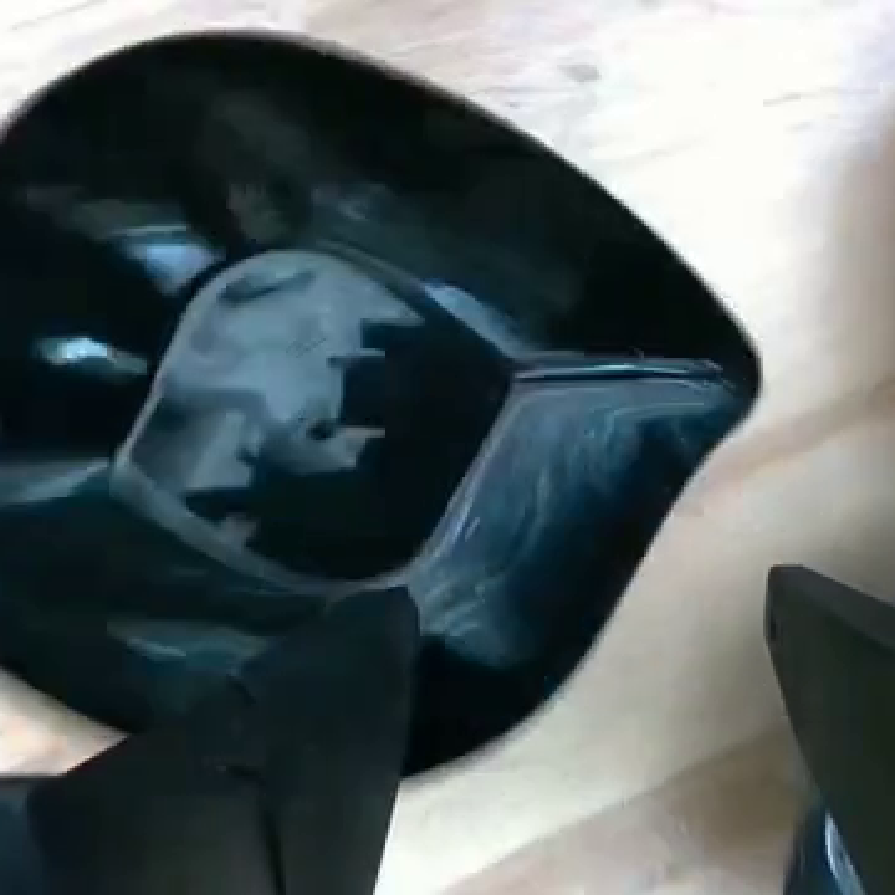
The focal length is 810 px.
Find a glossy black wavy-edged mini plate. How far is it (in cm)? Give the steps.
Pixel: (297, 361)
Endpoints: (79, 711), (479, 111)
Size in the image = sqrt((479 - 79)^2 + (711 - 111)^2) = 721 px
Actual size: about 11.1 cm
Distance from the camera = focal length * actual size / size in the image = 810 * 11.1 / 721 = 12.5 cm
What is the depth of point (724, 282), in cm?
13.7
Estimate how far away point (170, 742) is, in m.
0.063
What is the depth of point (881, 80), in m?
0.139
